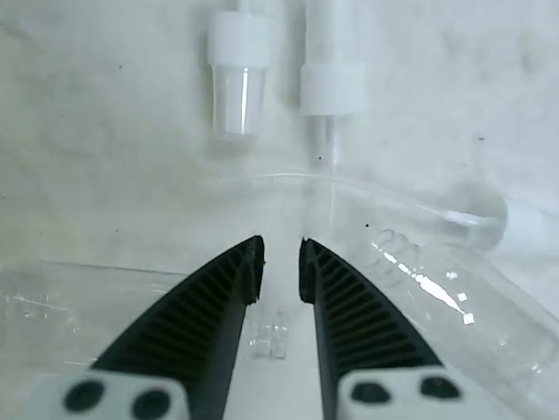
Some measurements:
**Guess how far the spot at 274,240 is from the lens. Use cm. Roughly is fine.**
17 cm

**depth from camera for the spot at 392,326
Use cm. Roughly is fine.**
10 cm

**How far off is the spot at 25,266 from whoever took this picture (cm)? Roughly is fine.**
18 cm

